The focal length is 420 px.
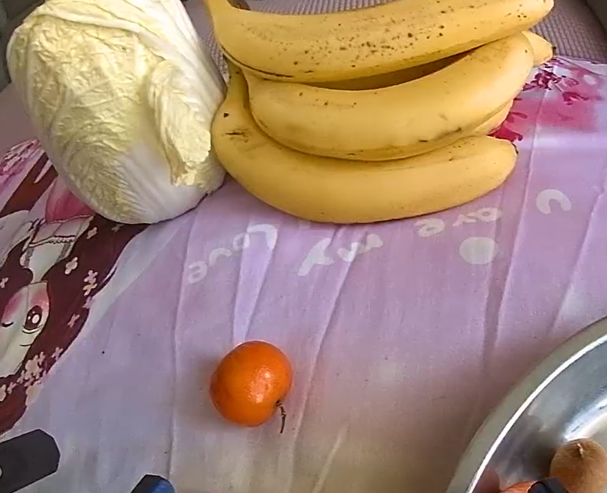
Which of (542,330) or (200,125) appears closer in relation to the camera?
(542,330)

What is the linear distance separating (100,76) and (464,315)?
0.20m

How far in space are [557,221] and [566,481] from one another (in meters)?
0.13

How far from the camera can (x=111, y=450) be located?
18.2cm

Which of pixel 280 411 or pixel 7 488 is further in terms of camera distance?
pixel 280 411

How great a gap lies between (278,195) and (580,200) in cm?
16.5

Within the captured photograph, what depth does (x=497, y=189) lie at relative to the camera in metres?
0.22

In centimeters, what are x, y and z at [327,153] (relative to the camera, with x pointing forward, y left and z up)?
(20.9, -1.1, 4.7)

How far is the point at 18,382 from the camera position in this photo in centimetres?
23.5

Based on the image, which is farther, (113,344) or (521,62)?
(113,344)

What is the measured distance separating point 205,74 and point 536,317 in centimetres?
20.3

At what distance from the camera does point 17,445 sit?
4.63 inches

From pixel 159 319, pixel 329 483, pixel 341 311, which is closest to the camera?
pixel 329 483

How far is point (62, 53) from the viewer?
0.15 m

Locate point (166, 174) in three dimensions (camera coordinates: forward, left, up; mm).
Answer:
(223, 75, 42)

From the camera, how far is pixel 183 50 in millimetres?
190

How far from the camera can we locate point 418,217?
0.22 meters

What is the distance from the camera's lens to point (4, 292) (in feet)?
0.96

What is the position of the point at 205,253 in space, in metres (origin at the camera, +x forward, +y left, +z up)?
(0.237, 0.056, -0.002)

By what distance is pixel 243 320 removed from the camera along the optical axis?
0.20 meters

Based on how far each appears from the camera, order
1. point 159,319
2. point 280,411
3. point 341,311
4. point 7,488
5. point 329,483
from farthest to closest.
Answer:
point 159,319
point 341,311
point 280,411
point 329,483
point 7,488

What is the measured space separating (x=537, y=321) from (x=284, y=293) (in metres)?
0.12

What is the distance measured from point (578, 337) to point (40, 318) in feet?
1.05
